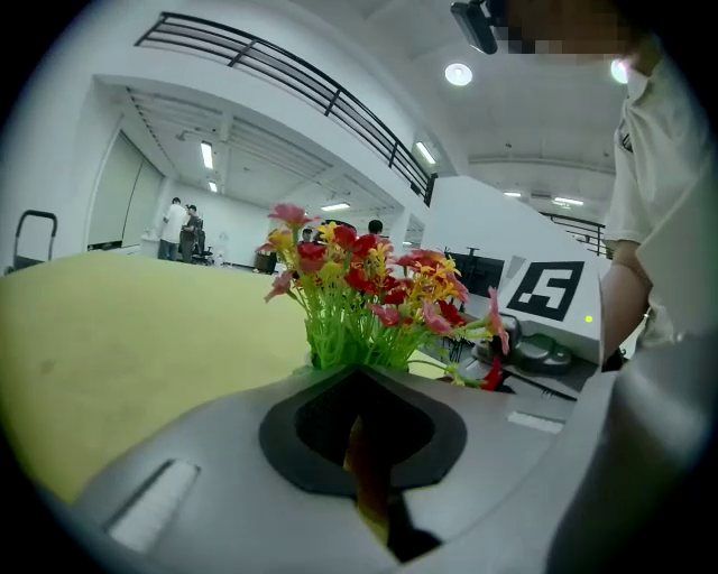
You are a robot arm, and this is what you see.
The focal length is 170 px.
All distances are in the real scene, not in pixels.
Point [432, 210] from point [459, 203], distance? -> 0.66 metres
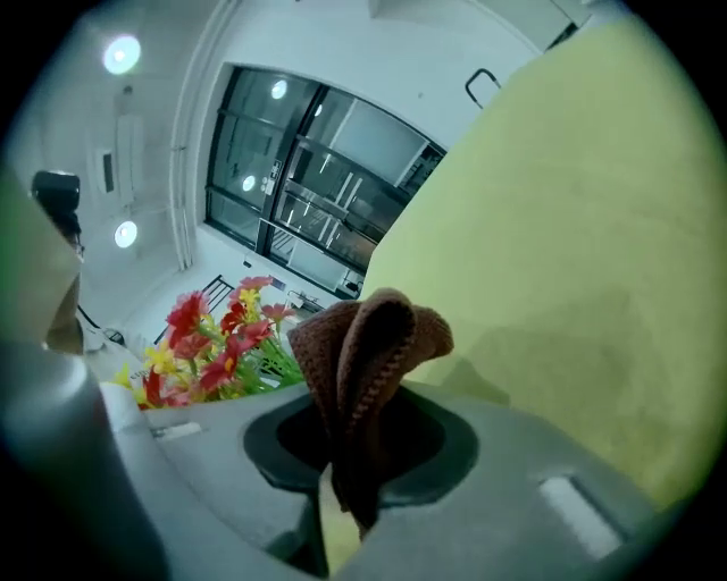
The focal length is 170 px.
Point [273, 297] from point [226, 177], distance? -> 2.91 metres
